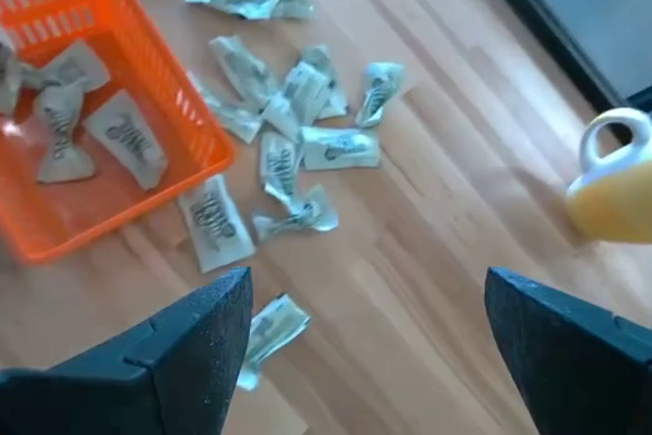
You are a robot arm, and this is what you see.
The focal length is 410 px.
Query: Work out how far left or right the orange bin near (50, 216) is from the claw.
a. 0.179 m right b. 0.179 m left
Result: b
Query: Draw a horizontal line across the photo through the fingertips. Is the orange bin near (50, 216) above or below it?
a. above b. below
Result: a
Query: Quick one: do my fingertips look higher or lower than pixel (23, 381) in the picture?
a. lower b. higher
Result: b
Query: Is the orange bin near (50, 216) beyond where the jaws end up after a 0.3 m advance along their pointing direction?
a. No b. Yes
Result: a
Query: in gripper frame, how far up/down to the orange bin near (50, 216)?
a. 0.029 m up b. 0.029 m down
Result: b
